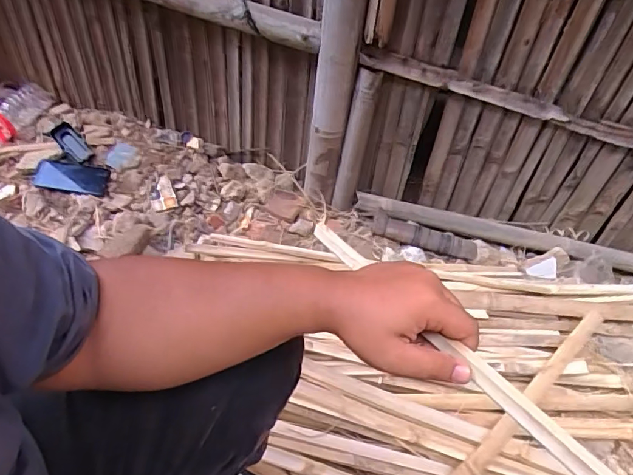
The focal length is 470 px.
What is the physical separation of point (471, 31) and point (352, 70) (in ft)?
0.756

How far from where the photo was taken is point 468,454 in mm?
761

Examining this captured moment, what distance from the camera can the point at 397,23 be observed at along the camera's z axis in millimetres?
854

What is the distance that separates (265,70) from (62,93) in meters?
0.607

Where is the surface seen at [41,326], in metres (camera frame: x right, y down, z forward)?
(-0.183, 0.059, 0.313)

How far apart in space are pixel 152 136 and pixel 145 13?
0.289 m

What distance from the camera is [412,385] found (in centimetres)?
84.9

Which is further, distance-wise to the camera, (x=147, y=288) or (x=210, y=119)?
(x=210, y=119)

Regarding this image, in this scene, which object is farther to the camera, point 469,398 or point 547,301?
point 547,301

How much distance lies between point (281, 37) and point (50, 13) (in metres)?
0.623

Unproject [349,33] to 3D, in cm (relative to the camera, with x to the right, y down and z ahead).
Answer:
(6.1, -38.5, 88.8)

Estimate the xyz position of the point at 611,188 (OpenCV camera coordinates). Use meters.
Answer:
(0.626, -0.104, 1.001)

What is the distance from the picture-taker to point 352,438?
2.548 ft

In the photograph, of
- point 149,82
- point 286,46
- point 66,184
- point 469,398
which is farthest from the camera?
point 149,82

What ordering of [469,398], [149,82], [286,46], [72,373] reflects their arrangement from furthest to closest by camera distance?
[149,82]
[286,46]
[469,398]
[72,373]

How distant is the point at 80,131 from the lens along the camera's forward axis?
1181 millimetres

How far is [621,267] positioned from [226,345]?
3.513 ft

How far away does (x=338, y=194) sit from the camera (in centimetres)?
111.4

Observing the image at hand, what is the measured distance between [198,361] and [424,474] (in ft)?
1.747

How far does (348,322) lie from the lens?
382 millimetres

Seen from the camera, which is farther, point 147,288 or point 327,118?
point 327,118

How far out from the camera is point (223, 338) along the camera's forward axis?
385mm

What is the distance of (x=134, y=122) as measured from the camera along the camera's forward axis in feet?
4.026
